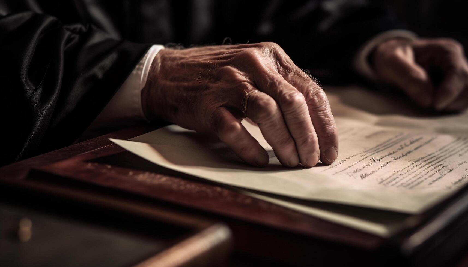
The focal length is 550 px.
At its longest, the gold ring measures roughly 0.02 meters.
The distance from the camera to the white shirt cuff at <127, 98> is 0.48 meters.
In camera coordinates, the gold ring has a depth of 0.39 meters.
